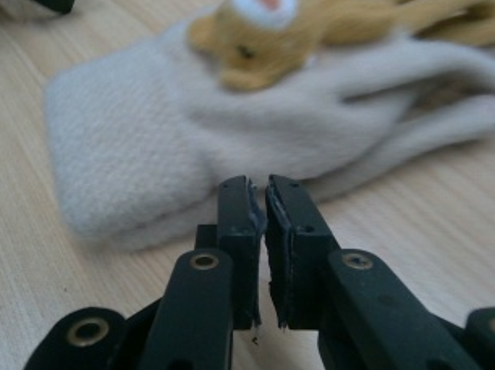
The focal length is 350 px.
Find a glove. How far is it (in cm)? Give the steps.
Location: (156, 133)
Edge pixels: (54, 165), (475, 50)
Span in pixels = √((475 − 54)² + (165 − 50)²) = 436 px
Real span ≈ 17.8 cm
Depth = focal length × real span ÷ span in pixels = 350 × 17.8 ÷ 436 = 14.3 cm
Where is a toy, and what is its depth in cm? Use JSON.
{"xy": [264, 29], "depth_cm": 14.0}
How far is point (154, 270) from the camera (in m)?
0.133
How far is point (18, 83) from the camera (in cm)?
20.3
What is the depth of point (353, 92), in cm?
13.9
